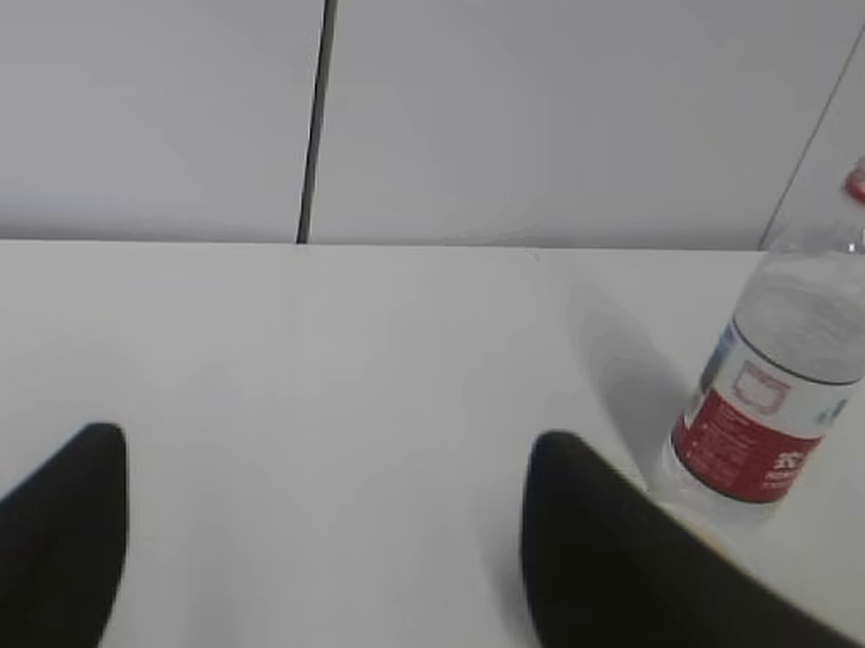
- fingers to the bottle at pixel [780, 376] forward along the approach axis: 24.2 cm
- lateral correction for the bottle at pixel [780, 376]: Right 20.8 cm
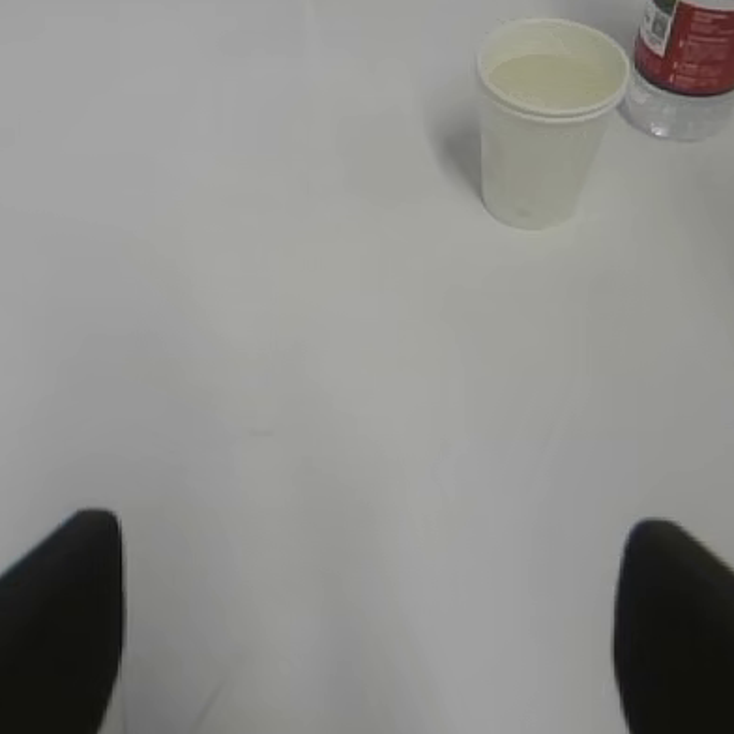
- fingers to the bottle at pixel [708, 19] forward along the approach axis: 39.7 cm
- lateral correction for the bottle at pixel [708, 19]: Right 17.3 cm
